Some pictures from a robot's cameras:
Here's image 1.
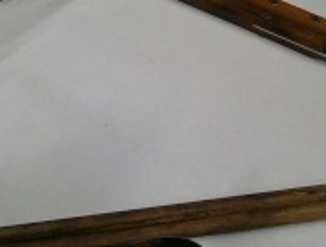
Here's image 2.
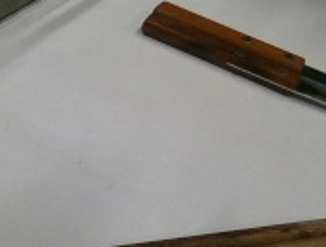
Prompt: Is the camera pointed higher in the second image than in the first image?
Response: yes

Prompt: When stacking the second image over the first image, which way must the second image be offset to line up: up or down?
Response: up

